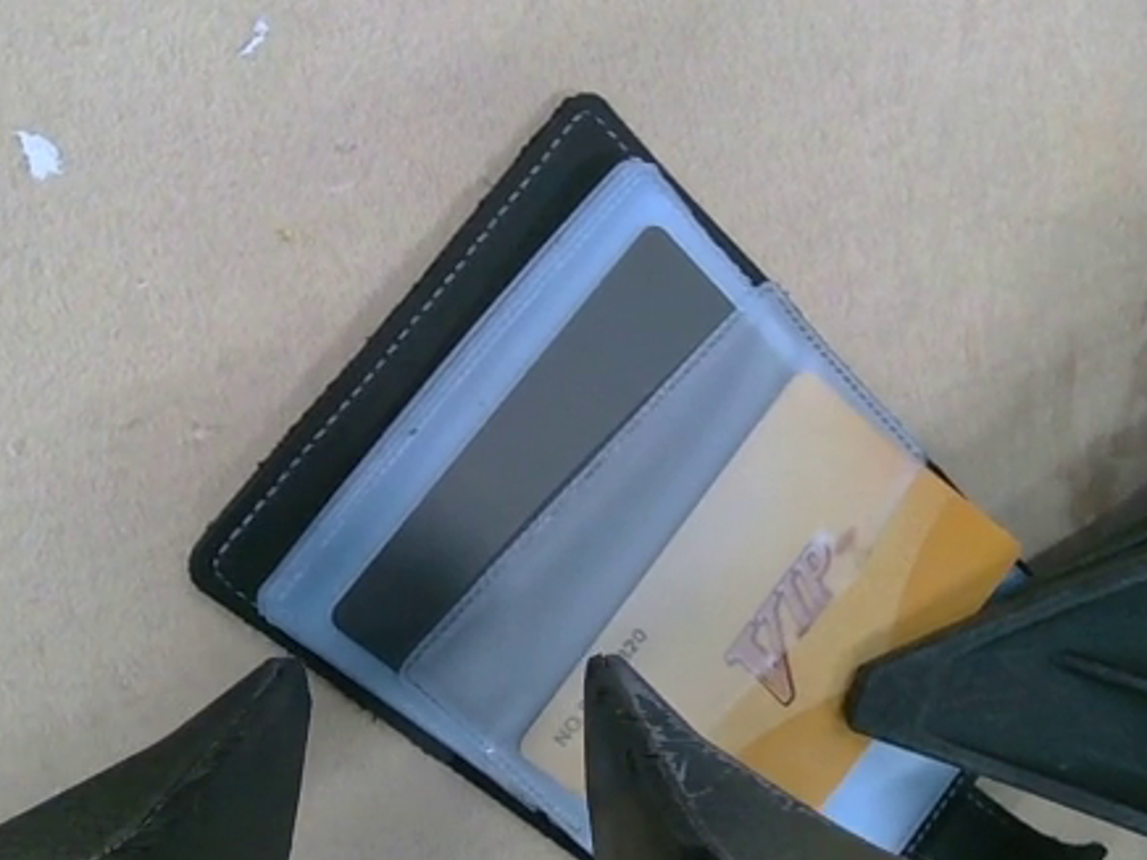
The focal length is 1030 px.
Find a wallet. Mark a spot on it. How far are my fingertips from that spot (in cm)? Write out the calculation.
Where the fingertips would meet: pixel (443, 681), depth ≈ 14.8 cm
Wallet: pixel (443, 537), depth ≈ 16.9 cm
Forward = object depth - fingertip depth = 16.9 - 14.8 = 2.1 cm
Right of the fingertips ≈ -0.1 cm
Down from the fingertips ≈ -2.0 cm
Total distance = √(forward² + right² + down²) = √(2.1² + (-0.1)² + (-2.0)²) = 2.9 cm
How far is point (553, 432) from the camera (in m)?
0.172
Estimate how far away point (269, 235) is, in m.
0.161
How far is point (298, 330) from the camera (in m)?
0.165
